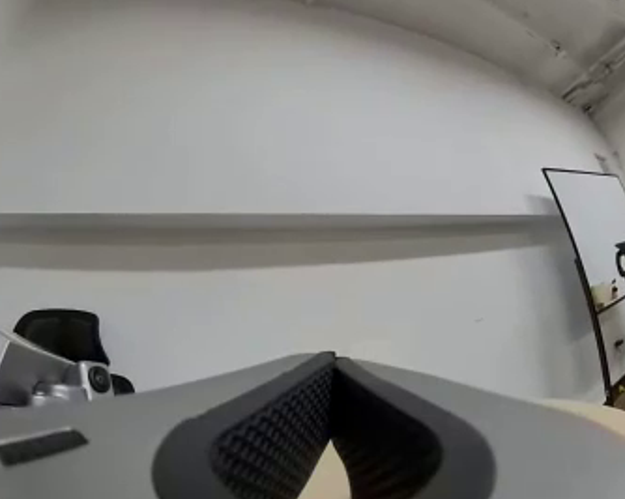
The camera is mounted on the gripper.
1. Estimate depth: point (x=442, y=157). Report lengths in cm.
Roughly 129.4 cm
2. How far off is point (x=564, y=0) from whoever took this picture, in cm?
Roughly 135.7 cm
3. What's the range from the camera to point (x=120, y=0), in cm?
Roughly 106.9 cm
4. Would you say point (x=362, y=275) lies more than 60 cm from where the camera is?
Yes
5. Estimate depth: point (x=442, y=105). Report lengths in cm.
Roughly 145.3 cm
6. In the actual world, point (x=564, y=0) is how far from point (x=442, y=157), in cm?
Roughly 230.7 cm
